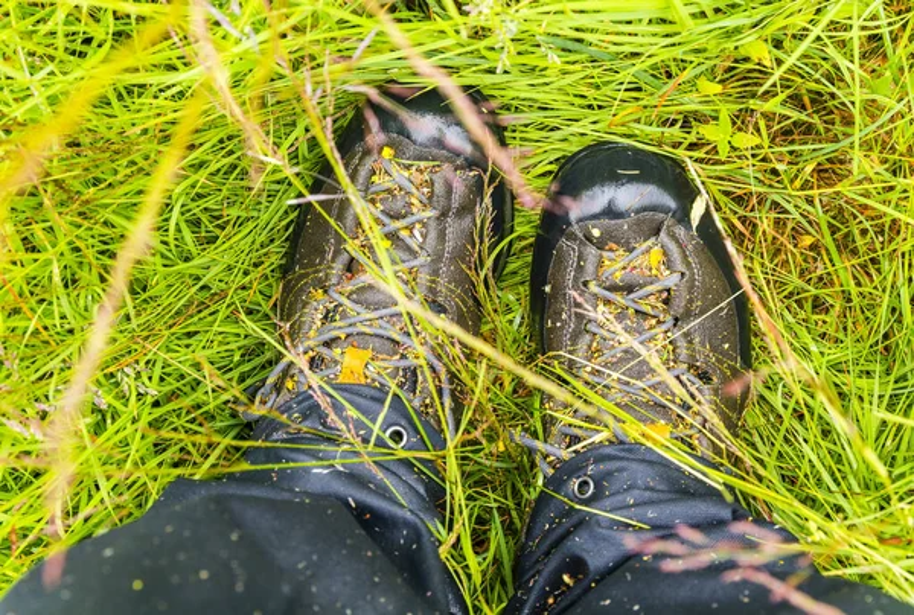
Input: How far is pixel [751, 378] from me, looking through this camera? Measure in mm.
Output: 618 millimetres
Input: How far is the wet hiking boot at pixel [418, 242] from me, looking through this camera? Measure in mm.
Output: 616 millimetres
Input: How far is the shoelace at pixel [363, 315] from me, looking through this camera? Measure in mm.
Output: 600 millimetres
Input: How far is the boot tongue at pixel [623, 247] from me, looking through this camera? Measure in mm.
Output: 606 millimetres
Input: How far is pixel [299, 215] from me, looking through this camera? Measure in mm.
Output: 633 millimetres
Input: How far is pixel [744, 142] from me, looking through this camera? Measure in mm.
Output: 602 millimetres
